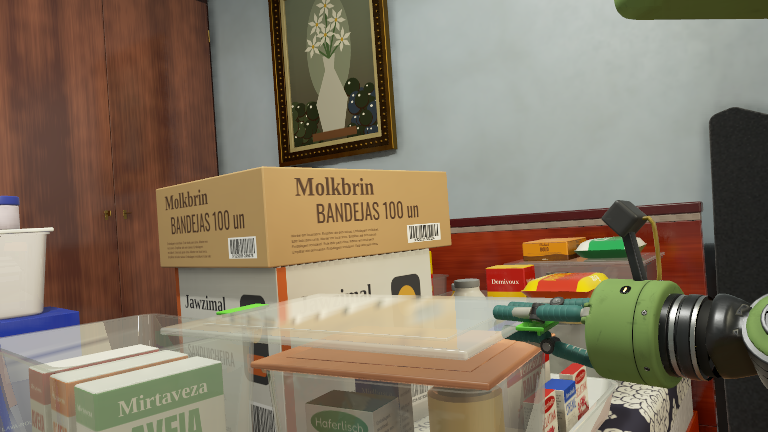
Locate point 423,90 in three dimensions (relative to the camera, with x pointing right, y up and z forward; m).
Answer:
(0.154, 0.490, 2.234)

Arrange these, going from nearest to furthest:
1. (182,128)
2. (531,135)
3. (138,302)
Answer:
1. (531,135)
2. (138,302)
3. (182,128)

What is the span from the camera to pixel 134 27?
8.499 feet

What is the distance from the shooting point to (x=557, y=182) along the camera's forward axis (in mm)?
1941

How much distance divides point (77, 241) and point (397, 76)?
1.458m

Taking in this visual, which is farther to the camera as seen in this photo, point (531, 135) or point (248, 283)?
point (531, 135)

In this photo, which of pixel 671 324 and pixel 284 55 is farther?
pixel 284 55

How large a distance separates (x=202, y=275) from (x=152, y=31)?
2.060 m

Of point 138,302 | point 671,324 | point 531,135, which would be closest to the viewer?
point 671,324

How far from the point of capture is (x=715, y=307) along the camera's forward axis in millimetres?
408

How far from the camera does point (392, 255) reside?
3.399ft

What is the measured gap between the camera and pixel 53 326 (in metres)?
1.126

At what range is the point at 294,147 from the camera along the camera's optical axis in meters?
2.628

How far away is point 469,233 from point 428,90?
0.628 meters

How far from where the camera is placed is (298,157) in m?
2.594

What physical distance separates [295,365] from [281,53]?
86.63 inches

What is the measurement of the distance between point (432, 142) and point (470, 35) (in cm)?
41.7

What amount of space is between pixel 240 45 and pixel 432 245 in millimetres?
2102

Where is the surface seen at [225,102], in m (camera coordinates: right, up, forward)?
(-0.805, 0.577, 2.907)

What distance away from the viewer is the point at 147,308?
255.1 cm

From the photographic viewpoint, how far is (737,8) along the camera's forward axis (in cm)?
32.0

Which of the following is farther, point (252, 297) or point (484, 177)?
point (484, 177)

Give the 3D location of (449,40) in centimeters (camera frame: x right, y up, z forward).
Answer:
(24.8, 66.3, 216.2)
